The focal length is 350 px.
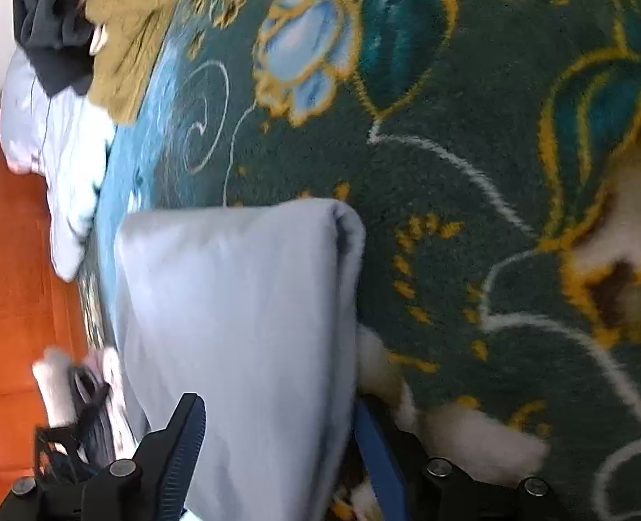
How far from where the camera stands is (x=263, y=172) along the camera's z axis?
0.154 meters

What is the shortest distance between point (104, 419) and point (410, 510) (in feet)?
2.029

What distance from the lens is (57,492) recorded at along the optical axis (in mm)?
51

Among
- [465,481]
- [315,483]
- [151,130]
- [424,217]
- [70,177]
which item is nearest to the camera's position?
[465,481]

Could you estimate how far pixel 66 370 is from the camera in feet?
1.524

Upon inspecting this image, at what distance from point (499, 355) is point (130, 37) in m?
0.378

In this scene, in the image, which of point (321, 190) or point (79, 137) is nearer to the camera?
point (321, 190)

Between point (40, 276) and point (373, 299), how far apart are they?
4.205 ft

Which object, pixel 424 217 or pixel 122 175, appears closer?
pixel 424 217

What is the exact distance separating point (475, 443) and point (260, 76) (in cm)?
17.3

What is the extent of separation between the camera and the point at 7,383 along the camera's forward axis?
0.733 meters

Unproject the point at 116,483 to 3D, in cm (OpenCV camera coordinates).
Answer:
(-4.5, 4.9, 5.6)

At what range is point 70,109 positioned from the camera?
54.3 centimetres

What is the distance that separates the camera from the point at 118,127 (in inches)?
17.63

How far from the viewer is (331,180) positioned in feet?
0.394

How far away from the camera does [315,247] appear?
10.8 centimetres

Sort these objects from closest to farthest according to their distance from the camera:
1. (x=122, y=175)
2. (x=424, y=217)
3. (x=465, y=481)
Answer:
1. (x=465, y=481)
2. (x=424, y=217)
3. (x=122, y=175)

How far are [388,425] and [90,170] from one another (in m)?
0.642

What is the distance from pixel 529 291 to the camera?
0.227 feet

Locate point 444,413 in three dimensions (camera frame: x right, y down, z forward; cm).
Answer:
(3.6, 4.1, 8.6)

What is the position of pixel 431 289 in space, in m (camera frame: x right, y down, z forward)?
(0.030, 0.007, 0.091)

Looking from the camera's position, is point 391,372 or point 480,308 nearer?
point 480,308

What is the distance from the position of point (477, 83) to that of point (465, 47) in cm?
1.2
